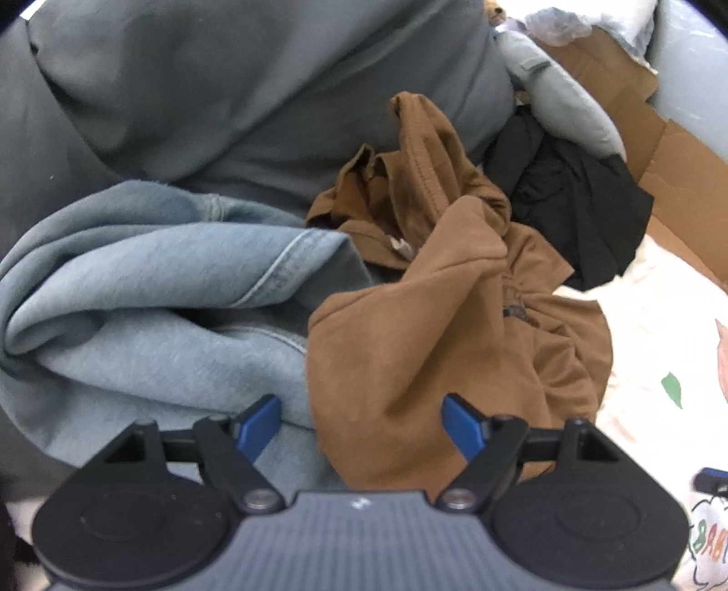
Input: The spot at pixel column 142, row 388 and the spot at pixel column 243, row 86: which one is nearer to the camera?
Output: the spot at pixel column 142, row 388
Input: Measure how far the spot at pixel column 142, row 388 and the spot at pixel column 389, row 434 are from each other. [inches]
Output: 4.6 inches
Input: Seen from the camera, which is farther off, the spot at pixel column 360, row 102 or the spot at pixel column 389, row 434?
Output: the spot at pixel column 360, row 102
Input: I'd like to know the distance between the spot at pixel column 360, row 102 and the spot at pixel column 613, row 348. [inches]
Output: 14.9 inches
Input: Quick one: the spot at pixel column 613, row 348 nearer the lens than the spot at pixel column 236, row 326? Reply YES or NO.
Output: NO
